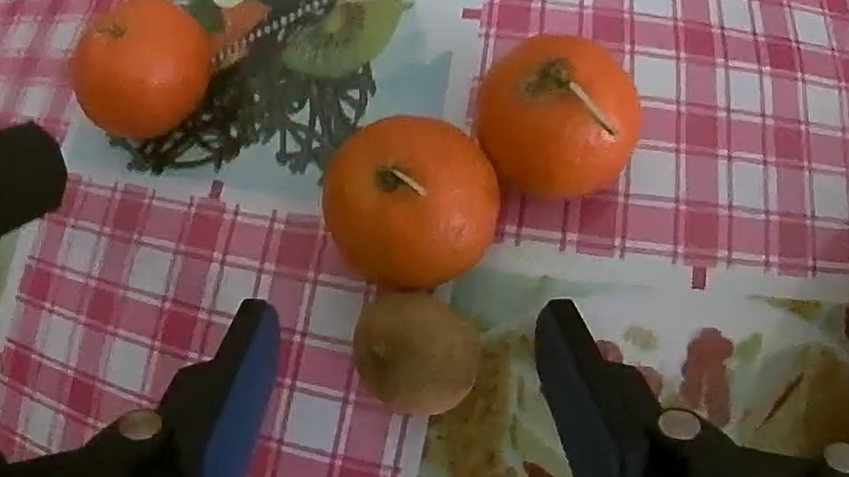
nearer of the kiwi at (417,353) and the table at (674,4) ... the kiwi
